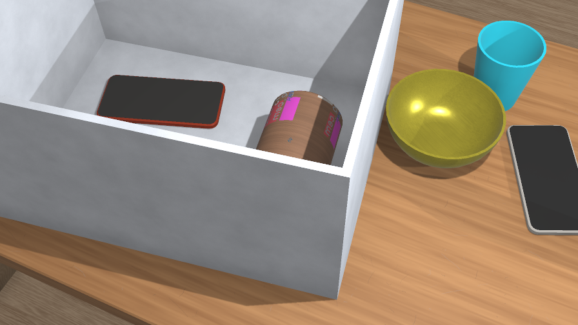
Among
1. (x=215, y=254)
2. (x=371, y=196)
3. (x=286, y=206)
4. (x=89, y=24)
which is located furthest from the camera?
(x=89, y=24)

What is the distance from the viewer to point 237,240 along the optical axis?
641 mm

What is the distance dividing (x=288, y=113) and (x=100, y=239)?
0.809 feet

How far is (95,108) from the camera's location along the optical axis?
84.1 centimetres

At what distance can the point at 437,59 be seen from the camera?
0.888m

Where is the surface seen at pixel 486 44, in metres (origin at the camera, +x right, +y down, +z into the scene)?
(0.240, -0.143, 0.811)

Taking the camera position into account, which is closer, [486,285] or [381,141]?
[486,285]

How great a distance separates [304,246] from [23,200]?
30.8 centimetres

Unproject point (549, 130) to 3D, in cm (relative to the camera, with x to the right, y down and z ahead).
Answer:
(31.3, -3.8, 80.4)

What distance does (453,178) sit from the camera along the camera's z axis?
77.4cm

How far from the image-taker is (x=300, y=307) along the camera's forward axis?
2.237 feet

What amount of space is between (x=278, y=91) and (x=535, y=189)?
33.2 cm

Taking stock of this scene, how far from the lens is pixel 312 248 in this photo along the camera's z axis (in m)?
0.614

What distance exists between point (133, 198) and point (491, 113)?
0.426 m

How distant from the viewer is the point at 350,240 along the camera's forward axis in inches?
27.59

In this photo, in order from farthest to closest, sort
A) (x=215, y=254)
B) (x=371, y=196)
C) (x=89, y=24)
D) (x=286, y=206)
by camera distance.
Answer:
(x=89, y=24)
(x=371, y=196)
(x=215, y=254)
(x=286, y=206)

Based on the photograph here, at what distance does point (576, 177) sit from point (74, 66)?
0.623 m

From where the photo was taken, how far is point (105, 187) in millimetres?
628

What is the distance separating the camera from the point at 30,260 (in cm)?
71.8

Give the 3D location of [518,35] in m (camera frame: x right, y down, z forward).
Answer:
(0.277, -0.153, 0.804)

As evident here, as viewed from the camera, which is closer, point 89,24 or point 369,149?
point 369,149

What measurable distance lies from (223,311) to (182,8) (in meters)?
0.380
